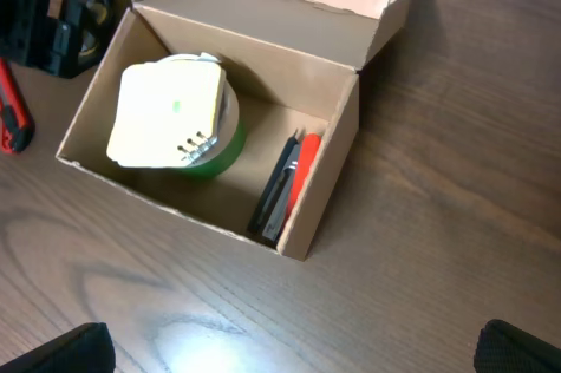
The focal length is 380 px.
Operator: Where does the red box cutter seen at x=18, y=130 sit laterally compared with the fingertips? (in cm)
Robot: 29.4 centimetres to the left, roughly.
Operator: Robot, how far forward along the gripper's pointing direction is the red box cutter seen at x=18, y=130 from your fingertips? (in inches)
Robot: Looks like 13.0 inches.
